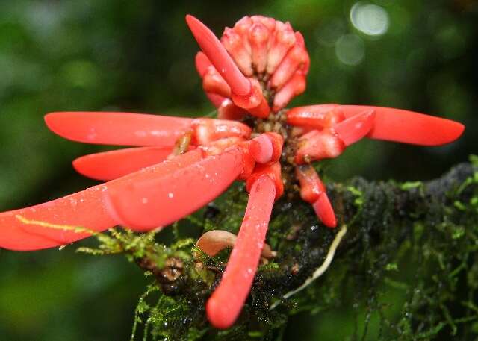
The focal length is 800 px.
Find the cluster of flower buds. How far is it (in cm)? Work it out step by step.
Location: (251, 65)
Edge pixels: (196, 63), (308, 68)
Apparent size = √((308 − 196)² + (68 − 63)²) = 112 px
Physical size ≈ 3.1 cm
Depth = focal length × physical size / apparent size = 800 × 3.1 / 112 = 22.1 cm
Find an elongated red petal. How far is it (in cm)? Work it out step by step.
Location: (243, 257)
Edge pixels: (218, 327), (269, 177)
Apparent size = √((269 − 218)² + (327 − 177)²) = 158 px
Physical size ≈ 3.3 cm
Depth = focal length × physical size / apparent size = 800 × 3.3 / 158 = 16.7 cm
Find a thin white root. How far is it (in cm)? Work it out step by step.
Location: (318, 269)
Edge pixels: (271, 310), (346, 226)
Apparent size = √((346 − 271)² + (310 − 226)²) = 113 px
Physical size ≈ 3.1 cm
Depth = focal length × physical size / apparent size = 800 × 3.1 / 113 = 21.9 cm
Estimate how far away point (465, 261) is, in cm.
24.9
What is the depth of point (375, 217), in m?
0.24
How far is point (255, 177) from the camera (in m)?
0.20
